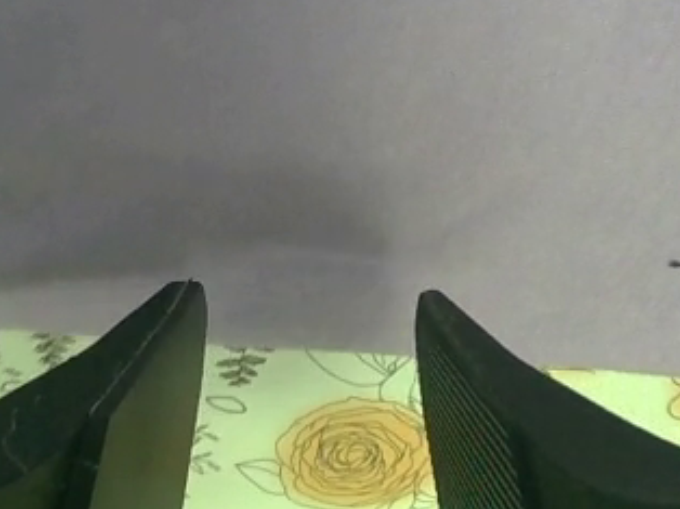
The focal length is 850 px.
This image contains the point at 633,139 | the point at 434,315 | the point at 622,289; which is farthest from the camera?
the point at 622,289

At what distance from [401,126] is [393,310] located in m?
0.043

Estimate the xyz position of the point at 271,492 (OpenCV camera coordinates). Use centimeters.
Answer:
(-1.7, 5.8, 21.0)

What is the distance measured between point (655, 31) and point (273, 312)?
8.9cm

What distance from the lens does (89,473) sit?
0.266 feet

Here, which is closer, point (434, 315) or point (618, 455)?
point (618, 455)

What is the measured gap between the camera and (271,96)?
0.474ft

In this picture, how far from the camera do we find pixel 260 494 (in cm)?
21.1

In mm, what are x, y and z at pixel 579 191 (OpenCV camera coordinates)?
(45, -12, 161)

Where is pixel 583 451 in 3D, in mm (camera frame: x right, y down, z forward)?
(22, 18, 80)

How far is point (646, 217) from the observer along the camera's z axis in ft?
0.544

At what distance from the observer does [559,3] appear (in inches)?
5.45

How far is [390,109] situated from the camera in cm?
14.8

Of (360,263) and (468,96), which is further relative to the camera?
(360,263)

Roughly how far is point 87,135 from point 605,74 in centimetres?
9.1

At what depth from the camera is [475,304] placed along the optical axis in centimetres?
17.7

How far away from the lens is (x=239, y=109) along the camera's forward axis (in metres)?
0.145

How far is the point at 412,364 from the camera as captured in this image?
0.188m

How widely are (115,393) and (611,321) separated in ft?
0.396

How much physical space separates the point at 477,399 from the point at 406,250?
0.242 ft

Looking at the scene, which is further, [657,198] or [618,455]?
[657,198]

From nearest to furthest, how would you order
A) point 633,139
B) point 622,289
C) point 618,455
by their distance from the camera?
point 618,455, point 633,139, point 622,289

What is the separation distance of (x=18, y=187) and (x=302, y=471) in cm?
9.7
